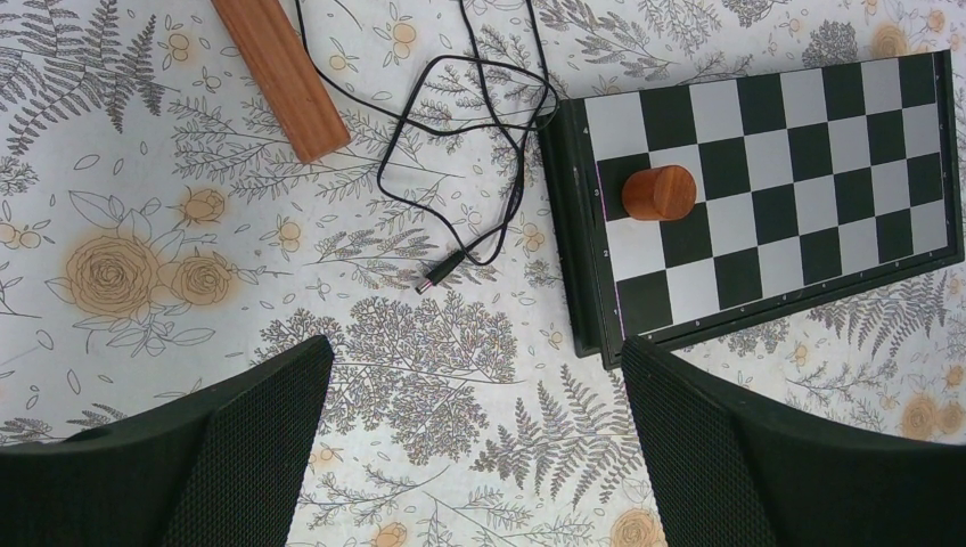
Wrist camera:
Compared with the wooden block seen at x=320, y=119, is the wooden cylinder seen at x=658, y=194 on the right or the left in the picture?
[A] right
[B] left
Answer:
A
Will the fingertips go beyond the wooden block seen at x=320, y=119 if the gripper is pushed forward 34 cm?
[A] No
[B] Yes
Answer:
B
